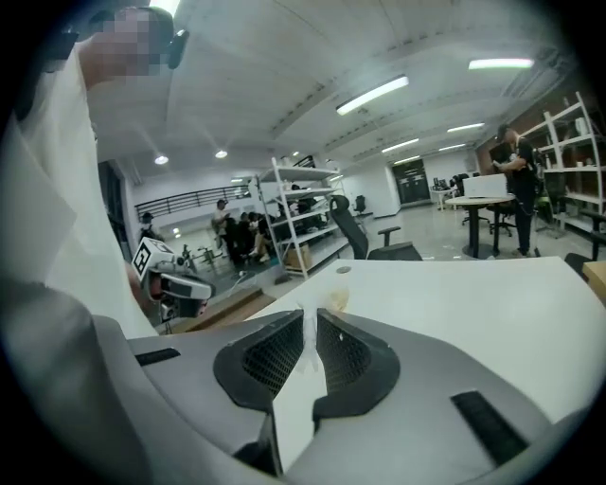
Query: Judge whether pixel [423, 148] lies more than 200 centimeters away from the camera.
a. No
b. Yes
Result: b.
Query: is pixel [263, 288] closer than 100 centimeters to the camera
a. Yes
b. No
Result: b.
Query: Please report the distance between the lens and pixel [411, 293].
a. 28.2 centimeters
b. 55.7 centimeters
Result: a.
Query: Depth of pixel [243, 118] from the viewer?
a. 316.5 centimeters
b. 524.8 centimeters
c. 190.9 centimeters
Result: c.
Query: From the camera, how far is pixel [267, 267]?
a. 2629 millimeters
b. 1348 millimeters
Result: a.
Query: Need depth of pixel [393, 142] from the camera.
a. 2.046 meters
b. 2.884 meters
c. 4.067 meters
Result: c.
